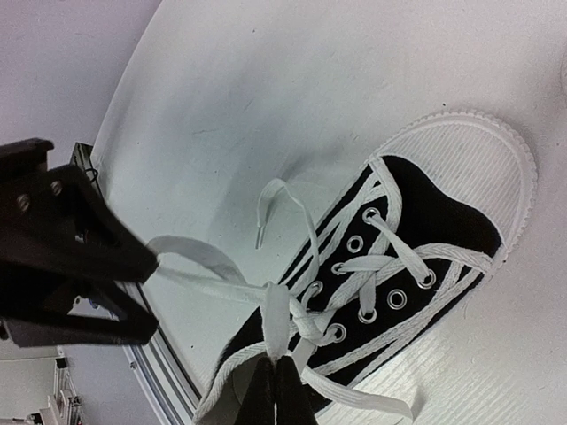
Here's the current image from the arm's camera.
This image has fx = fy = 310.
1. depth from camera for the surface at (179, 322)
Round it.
Roughly 30 centimeters from the viewpoint.
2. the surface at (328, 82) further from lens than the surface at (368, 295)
yep
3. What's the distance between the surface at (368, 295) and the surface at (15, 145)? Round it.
Looks like 19 centimeters.
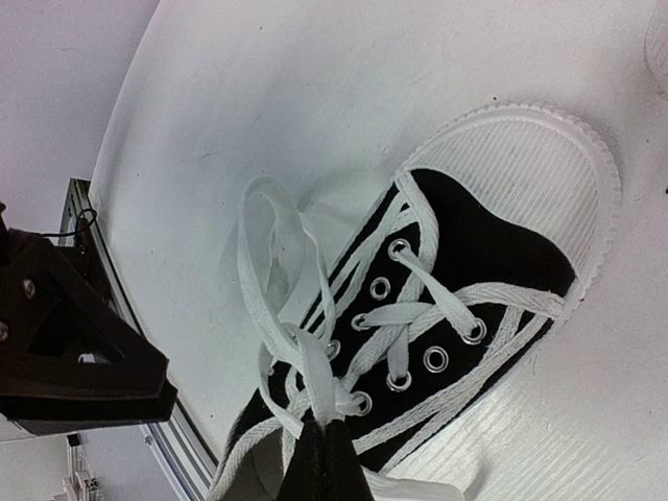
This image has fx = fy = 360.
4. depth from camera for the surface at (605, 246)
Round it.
Roughly 9 centimeters from the viewpoint.
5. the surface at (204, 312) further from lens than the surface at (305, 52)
yep
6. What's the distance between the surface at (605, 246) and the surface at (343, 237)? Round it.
Looks like 13 centimeters.
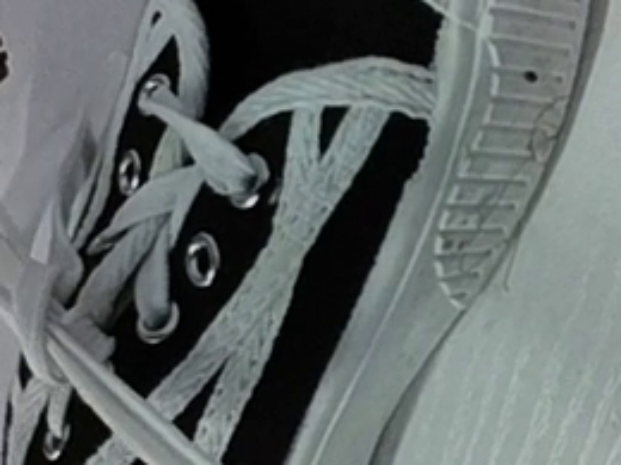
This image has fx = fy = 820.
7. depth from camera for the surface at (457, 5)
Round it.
Roughly 12 centimeters from the viewpoint.
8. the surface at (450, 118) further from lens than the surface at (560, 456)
nope
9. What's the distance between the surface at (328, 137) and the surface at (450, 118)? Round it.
Looks like 2 centimeters.
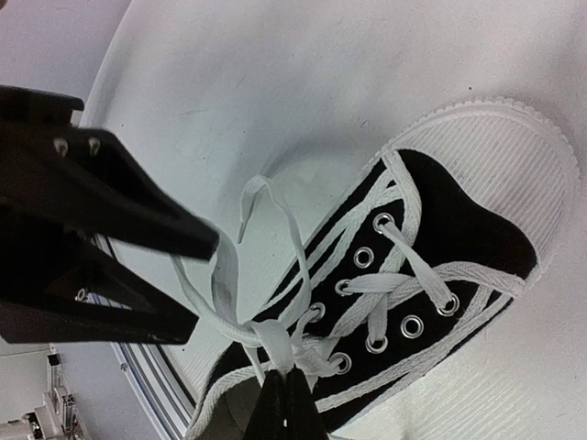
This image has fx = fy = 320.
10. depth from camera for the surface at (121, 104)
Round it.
Roughly 37 centimeters from the viewpoint.
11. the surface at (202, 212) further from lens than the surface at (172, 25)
nope
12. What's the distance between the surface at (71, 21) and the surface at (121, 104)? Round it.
Looks like 22 centimeters.
